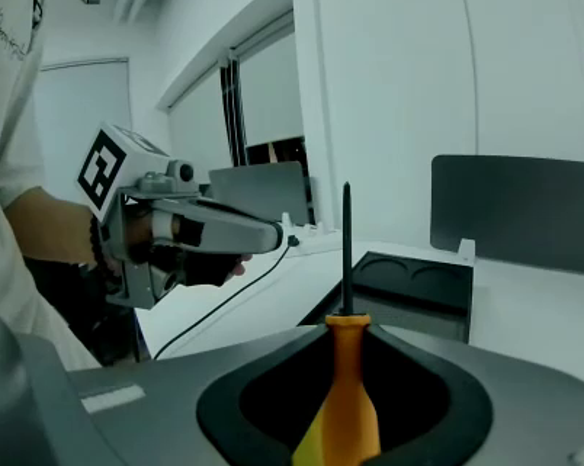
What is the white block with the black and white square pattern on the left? A block with a visual tracking marker
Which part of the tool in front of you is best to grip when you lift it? Its thick handle
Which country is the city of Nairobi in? Kenya
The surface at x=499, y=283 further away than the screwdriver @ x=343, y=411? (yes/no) Yes
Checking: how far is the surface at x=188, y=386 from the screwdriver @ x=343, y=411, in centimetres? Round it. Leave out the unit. 10
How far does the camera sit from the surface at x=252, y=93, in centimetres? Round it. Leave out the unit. 122
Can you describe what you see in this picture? A screwdriver with an orange and yellow handle is held upright in front of the camera, with a person holding a marker-covered gripper device beside a white desk in a pale room.
